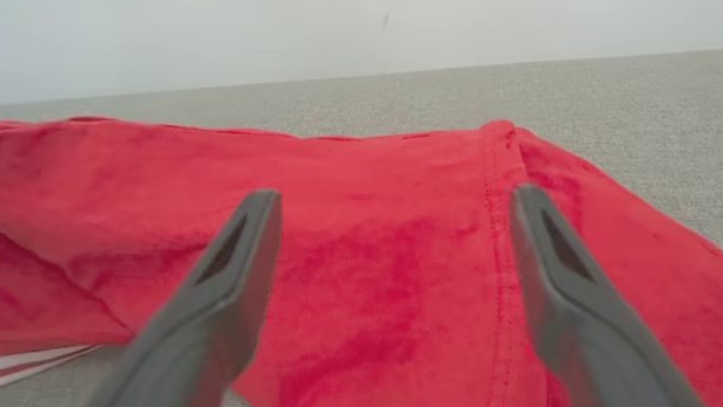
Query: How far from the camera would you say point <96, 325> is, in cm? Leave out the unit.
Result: 25.0
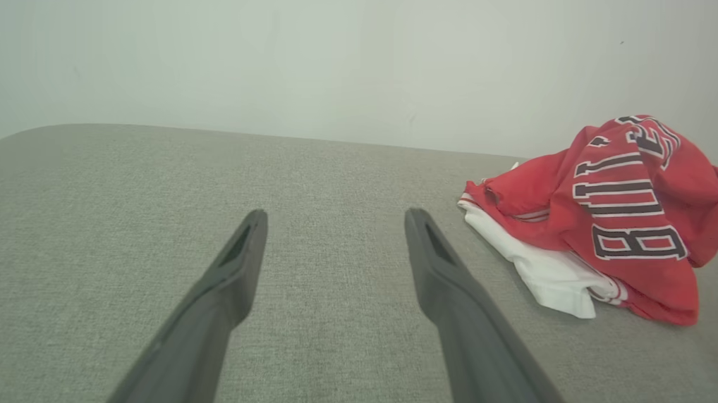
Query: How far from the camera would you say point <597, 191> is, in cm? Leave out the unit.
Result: 25.8
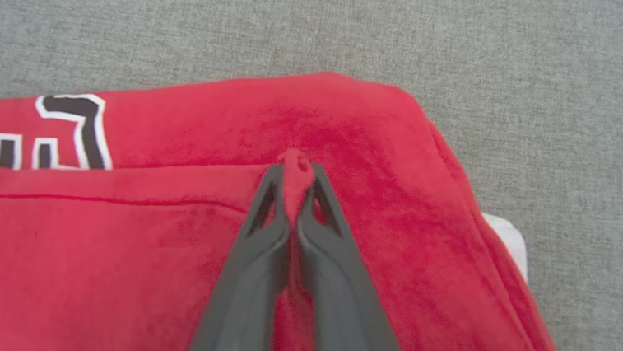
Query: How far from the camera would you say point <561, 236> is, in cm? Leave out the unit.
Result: 13.9
